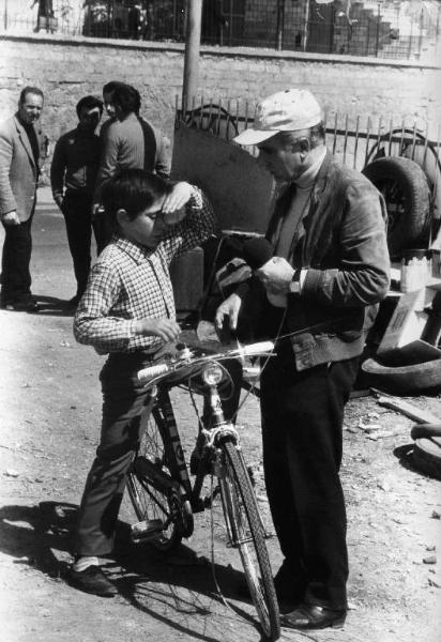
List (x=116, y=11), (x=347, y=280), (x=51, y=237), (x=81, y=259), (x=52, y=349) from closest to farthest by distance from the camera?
(x=347, y=280) → (x=52, y=349) → (x=81, y=259) → (x=51, y=237) → (x=116, y=11)

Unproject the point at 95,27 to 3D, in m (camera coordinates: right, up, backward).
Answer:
(-2.36, 5.57, -20.97)

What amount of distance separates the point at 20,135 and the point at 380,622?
19.9 ft

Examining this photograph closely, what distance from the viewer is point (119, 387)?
4.29m

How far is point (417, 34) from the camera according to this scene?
2484 centimetres

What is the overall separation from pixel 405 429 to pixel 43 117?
13.6 m

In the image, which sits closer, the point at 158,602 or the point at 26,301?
the point at 158,602

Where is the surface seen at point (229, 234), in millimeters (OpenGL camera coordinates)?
(73, 687, -8812)

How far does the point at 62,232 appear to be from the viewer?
13961 mm

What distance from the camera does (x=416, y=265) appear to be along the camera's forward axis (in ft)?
25.2

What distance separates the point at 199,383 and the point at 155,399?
0.25 meters

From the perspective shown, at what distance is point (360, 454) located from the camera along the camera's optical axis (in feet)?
20.2

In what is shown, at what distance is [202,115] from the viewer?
11.1 m

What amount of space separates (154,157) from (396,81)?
15177 mm

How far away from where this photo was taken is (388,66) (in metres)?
23.4

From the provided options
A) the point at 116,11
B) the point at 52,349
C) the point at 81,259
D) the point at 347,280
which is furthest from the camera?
the point at 116,11

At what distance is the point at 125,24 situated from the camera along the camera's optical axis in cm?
2125

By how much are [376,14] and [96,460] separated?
2264 centimetres

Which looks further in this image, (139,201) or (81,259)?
(81,259)

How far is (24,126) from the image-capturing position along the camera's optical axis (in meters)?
9.25

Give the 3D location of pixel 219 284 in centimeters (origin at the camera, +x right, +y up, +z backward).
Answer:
(0, 17, -501)

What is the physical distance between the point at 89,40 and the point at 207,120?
8.76 meters

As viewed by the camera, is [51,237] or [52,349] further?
[51,237]
